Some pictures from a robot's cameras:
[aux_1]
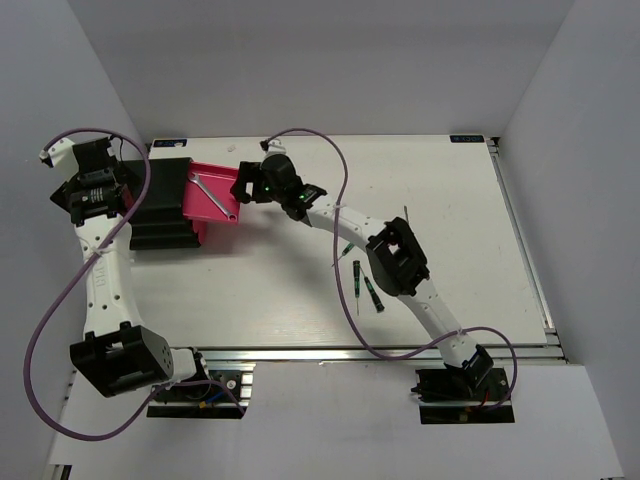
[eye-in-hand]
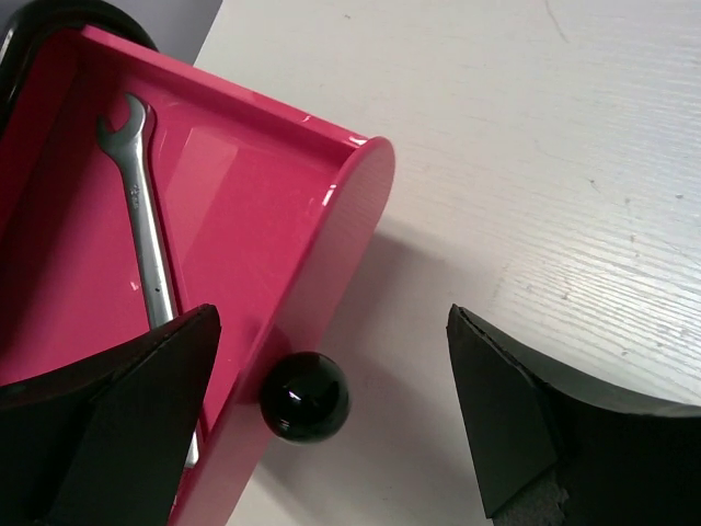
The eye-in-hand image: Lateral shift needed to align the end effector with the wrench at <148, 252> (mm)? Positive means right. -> -82
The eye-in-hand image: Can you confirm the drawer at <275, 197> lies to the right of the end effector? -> No.
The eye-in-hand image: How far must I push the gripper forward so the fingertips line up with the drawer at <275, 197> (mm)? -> 49
